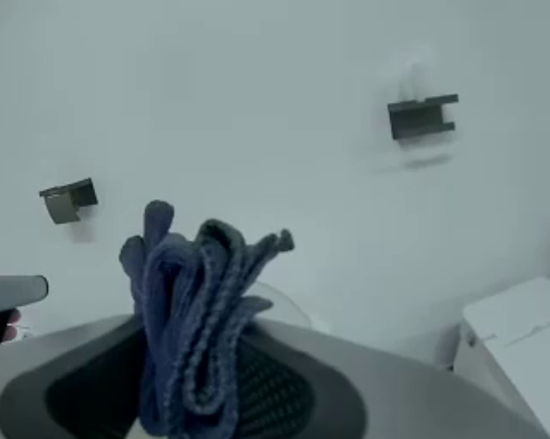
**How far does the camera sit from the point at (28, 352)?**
About 0.049 m

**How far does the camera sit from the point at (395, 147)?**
About 0.751 m

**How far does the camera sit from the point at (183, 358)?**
About 0.082 m

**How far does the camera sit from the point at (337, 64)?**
About 0.673 m

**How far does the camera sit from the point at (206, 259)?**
About 0.089 m

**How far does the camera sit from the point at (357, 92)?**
About 0.699 m

